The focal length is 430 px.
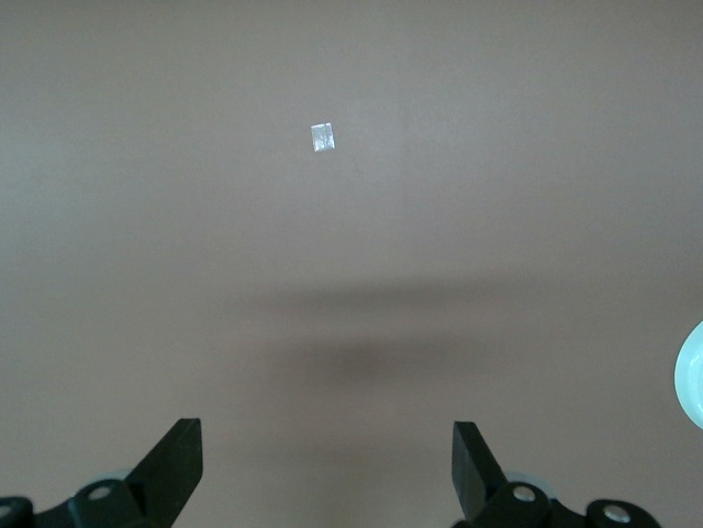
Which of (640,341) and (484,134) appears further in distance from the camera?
(640,341)

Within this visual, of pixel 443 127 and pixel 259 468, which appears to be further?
pixel 259 468

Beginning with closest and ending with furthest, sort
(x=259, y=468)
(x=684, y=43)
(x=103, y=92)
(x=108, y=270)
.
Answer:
(x=684, y=43)
(x=103, y=92)
(x=108, y=270)
(x=259, y=468)

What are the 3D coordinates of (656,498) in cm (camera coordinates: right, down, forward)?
(38.9, 29.7, 54.6)

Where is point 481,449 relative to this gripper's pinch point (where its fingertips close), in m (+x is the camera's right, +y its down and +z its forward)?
(0.048, -0.008, -0.038)

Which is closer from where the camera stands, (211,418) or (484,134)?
(484,134)

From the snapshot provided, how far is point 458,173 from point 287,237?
215 mm

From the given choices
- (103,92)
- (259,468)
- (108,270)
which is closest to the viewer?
(103,92)

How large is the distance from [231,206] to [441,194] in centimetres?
25.0

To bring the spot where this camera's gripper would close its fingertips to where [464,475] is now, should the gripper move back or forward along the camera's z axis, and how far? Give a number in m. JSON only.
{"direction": "back", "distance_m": 0.033}

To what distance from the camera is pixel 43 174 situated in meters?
0.52

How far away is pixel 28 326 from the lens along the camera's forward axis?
565 mm

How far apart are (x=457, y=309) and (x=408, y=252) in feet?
0.30

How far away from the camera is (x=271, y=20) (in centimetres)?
47.1

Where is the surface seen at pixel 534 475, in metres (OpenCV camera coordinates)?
(0.234, 0.270, 0.551)

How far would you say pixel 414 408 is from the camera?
0.55 meters

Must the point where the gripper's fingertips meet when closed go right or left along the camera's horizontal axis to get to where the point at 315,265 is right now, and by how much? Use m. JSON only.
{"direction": "left", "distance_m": 0.037}

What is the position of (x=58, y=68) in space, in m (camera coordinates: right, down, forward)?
(-0.349, -0.236, 0.498)

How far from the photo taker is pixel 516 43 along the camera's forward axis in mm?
457

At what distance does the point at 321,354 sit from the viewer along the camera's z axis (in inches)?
21.34

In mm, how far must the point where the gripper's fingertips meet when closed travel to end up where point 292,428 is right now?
434

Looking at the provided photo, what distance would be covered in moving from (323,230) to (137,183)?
235 mm

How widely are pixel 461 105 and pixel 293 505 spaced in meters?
0.56

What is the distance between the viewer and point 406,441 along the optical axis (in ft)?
1.82

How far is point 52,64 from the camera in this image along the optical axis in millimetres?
498

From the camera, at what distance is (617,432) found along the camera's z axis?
1.747 ft

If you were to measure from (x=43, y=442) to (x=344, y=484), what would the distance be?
0.43 meters
